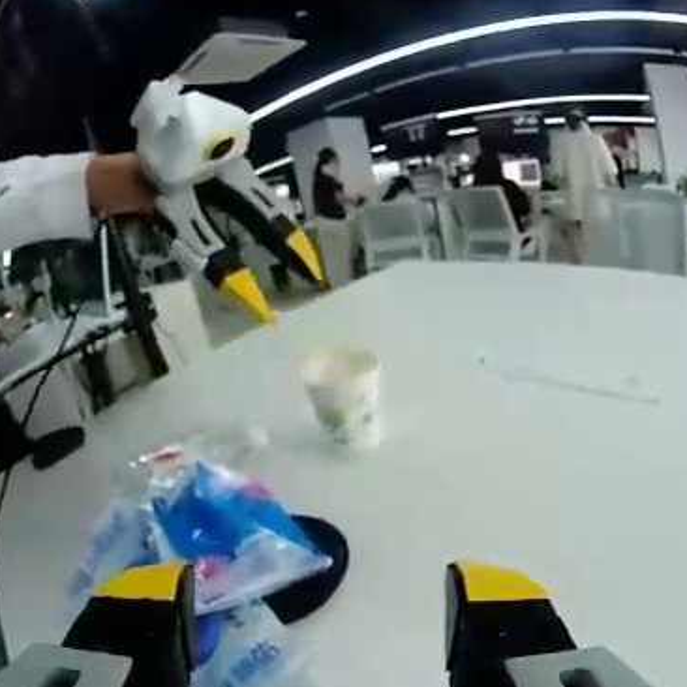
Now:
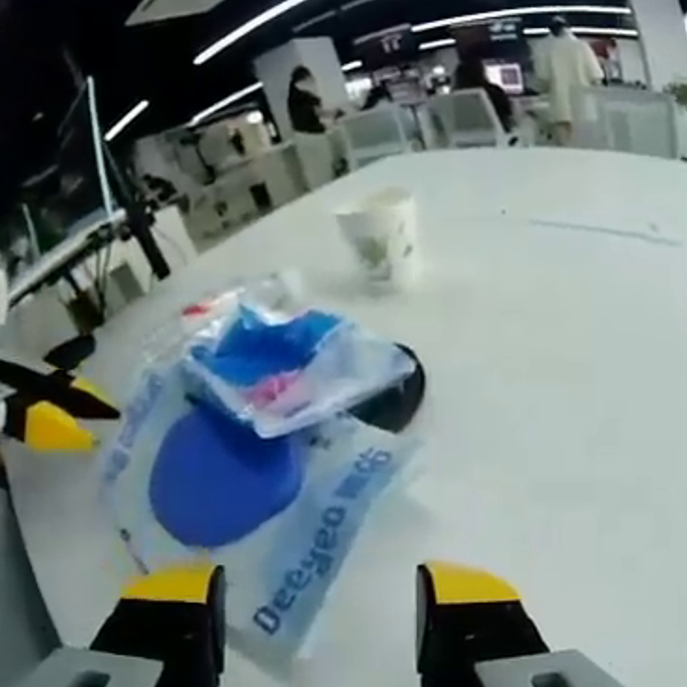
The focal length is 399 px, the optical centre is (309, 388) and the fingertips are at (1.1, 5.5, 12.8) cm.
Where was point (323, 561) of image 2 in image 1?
out of view
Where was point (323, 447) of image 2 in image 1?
[235, 626]
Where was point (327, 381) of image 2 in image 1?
[245, 578]
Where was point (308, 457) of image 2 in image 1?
[224, 630]
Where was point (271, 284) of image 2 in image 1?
[236, 434]
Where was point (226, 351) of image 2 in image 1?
[180, 509]
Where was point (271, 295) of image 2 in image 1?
[233, 447]
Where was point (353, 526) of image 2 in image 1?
out of view
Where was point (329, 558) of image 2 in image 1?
out of view
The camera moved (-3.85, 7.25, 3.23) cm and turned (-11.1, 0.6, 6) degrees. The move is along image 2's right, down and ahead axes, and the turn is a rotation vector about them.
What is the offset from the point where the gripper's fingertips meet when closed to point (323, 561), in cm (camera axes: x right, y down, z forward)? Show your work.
Match in image 1: out of view, so can't triangulate
Estimated depth ≈ 13.4 cm
Right of the camera ≈ 0.5 cm
Down from the camera ≈ 6.3 cm
Offset = (right, down, depth) - fingertips = (0.5, 6.3, 13.4) - (1.1, 5.5, 12.8) = (-0.6, 0.8, 0.6) cm
Is that point where the fingertips would close? maybe
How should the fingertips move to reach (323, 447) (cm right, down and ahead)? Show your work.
Match in image 1: (235, 626)
Lens distortion: too large to triangulate
Estimated depth ≈ 18.6 cm
Right of the camera = (x - centre x) * depth / focal length = (323 - 309) * 18.6 / 399 = 0.7 cm
Down from the camera = (y - centre y) * depth / focal length = (447 - 388) * 18.6 / 399 = 2.8 cm
Offset = (right, down, depth) - fingertips = (0.7, 2.8, 18.6) - (1.1, 5.5, 12.8) = (-0.4, -2.7, 5.8) cm
Is that point where the fingertips would close? no
